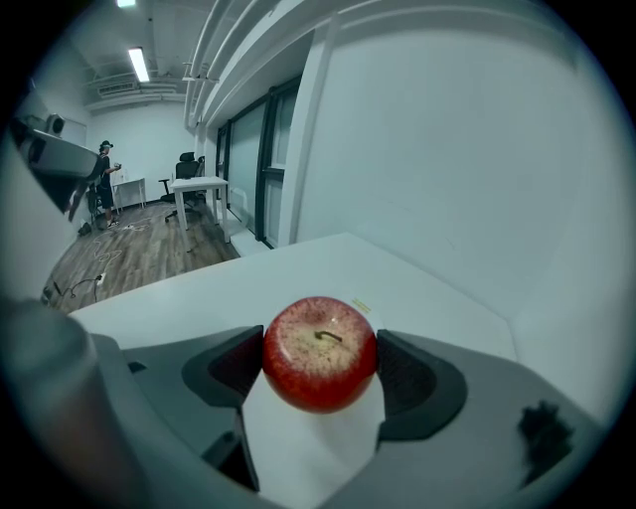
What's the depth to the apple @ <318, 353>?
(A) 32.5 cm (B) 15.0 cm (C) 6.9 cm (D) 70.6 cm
(C) 6.9 cm

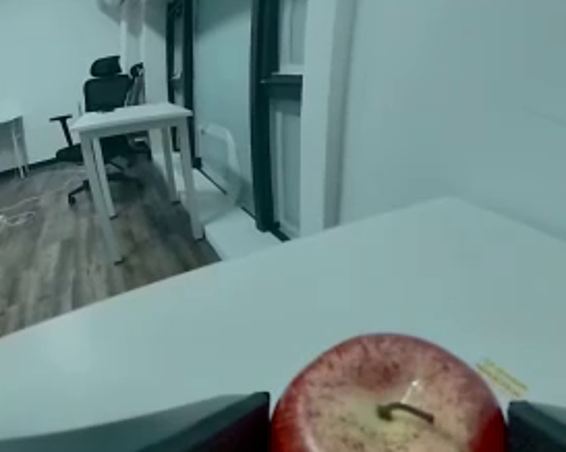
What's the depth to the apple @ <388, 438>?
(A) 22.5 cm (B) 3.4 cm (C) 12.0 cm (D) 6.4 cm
(D) 6.4 cm

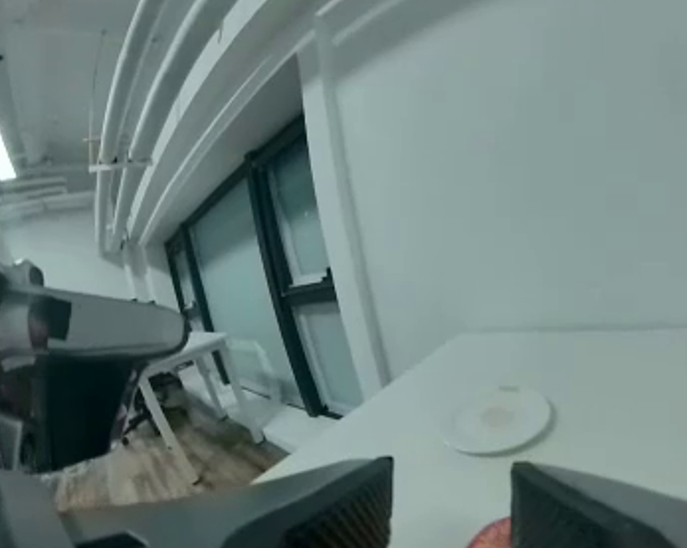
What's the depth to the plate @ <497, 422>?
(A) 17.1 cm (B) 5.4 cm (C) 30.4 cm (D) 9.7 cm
(C) 30.4 cm

